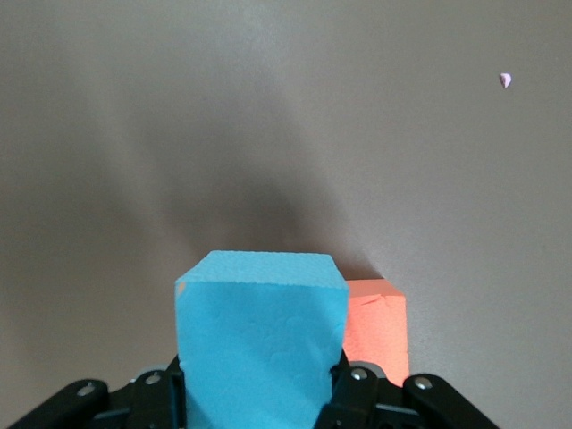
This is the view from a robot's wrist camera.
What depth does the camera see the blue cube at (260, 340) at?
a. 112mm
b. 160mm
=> a. 112mm
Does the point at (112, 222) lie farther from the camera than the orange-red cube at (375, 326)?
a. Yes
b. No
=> a. Yes
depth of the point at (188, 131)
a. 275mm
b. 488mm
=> a. 275mm
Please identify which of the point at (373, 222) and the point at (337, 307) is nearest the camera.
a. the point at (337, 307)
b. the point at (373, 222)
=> a. the point at (337, 307)
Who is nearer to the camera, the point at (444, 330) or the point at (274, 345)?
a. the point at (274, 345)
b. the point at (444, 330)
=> a. the point at (274, 345)
